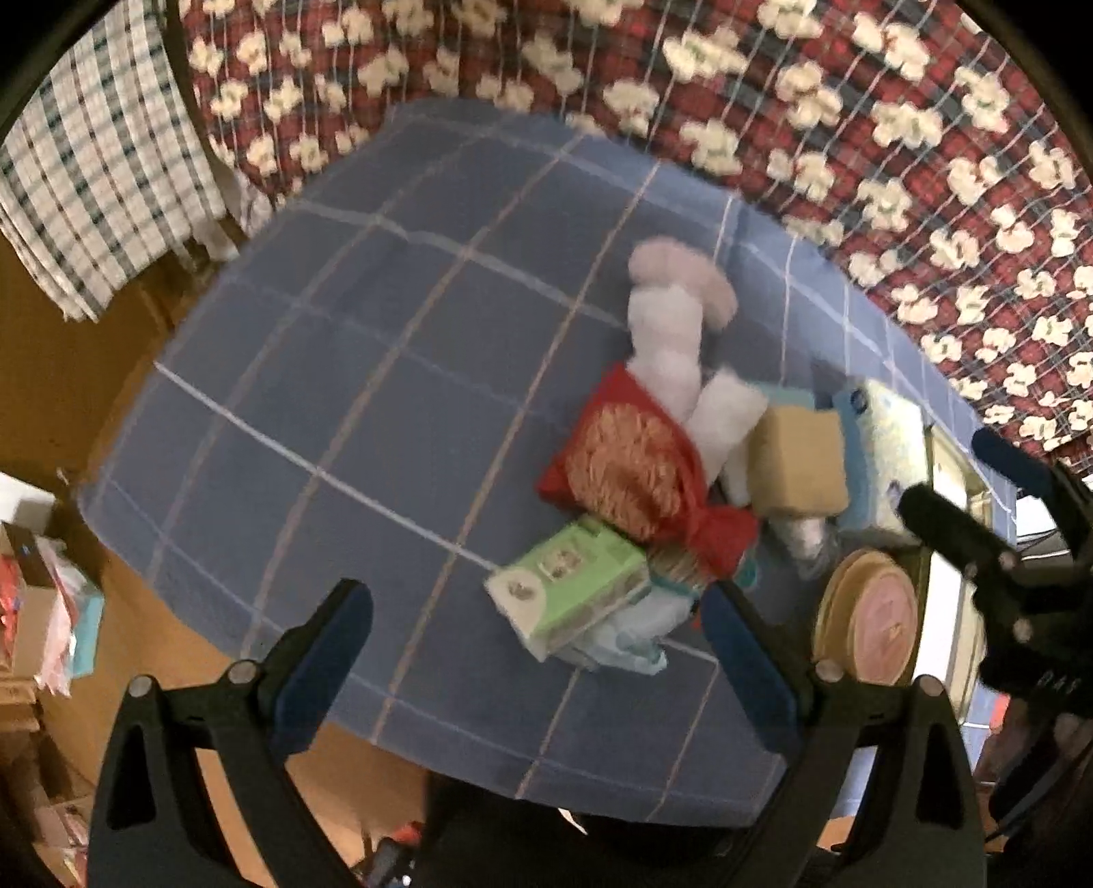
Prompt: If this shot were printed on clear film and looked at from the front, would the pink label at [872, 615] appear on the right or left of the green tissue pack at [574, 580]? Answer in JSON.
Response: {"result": "right"}

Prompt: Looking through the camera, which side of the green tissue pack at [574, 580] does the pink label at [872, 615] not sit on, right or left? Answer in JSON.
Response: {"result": "left"}

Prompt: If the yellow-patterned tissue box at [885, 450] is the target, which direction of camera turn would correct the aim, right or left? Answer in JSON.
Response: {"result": "right"}

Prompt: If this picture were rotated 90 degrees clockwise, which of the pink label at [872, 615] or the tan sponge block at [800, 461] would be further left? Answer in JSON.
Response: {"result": "the pink label"}

